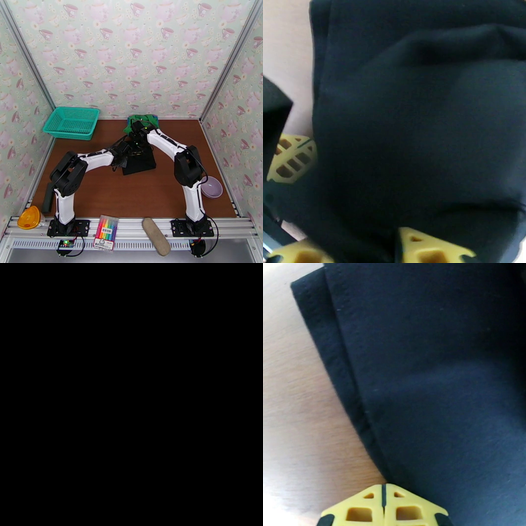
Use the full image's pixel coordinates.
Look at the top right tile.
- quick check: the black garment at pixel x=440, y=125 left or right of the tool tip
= right
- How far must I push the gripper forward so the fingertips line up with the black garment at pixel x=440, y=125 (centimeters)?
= 4.8
